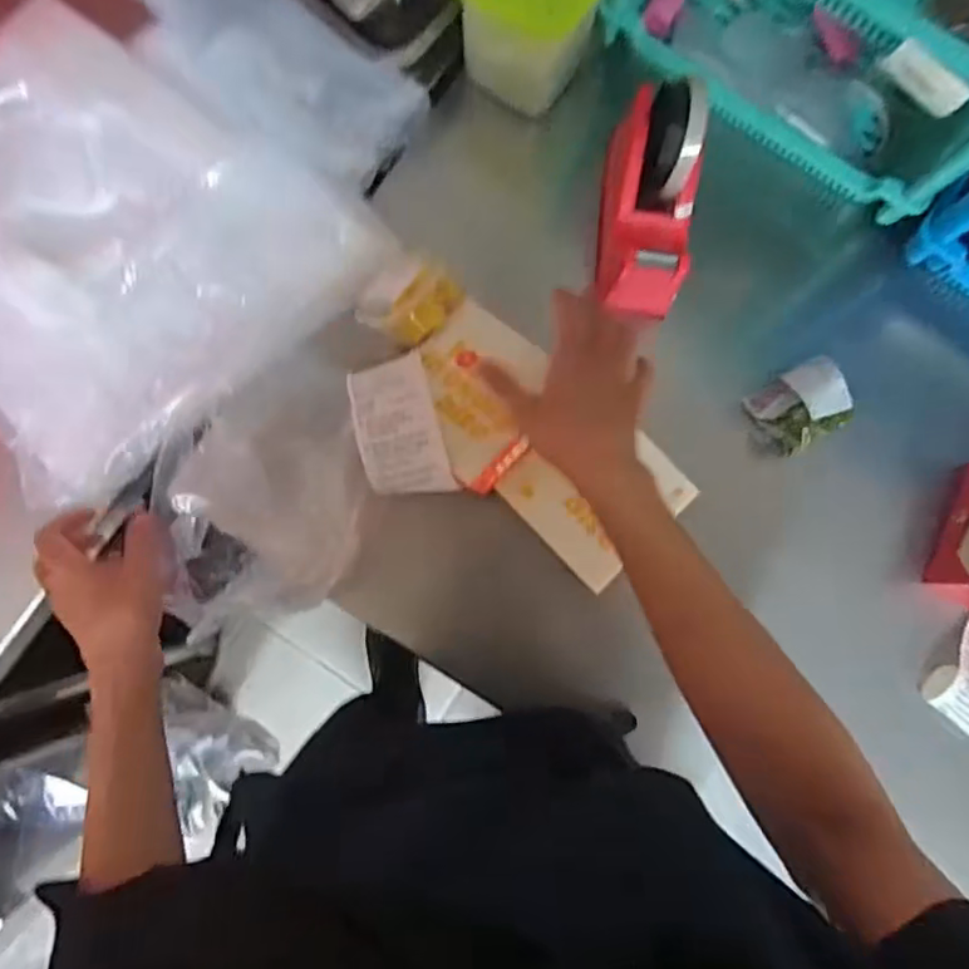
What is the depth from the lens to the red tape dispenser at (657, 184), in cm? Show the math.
Edges: (664, 80), (634, 316)
True size parallel to the image plane ≈ 18.0 cm
Size in the image = √((664 - 634)² + (316 - 80)²) = 238 px
Focal length ≈ 730 px
Distance = focal length · true size / size in the image = 730 · 18.0 / 238 = 55.2 cm
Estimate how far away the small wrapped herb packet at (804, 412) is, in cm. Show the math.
Edges: (751, 437), (846, 380)
True size parallel to the image plane ≈ 8.7 cm
Size in the image = √((846 - 751)² + (437 - 380)²) = 111 px
Distance = focal length · true size / size in the image = 730 · 8.7 / 111 = 57.2 cm
